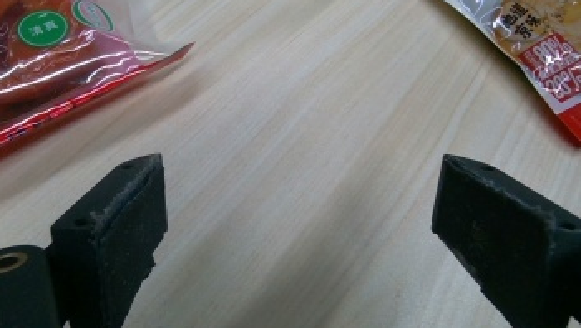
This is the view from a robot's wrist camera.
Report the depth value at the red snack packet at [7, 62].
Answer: The estimated depth of the red snack packet at [7, 62] from the camera is 13.0 cm.
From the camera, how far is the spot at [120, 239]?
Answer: The spot at [120, 239] is at a depth of 7.0 cm.
